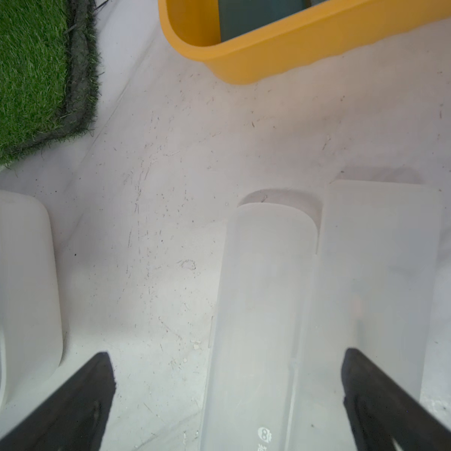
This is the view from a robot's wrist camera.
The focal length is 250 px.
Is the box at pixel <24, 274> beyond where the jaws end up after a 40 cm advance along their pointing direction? no
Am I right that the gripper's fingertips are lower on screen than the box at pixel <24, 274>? yes
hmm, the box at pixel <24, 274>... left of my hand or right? left
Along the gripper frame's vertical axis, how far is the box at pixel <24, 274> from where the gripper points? down by 9.3 cm
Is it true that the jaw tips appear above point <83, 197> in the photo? no
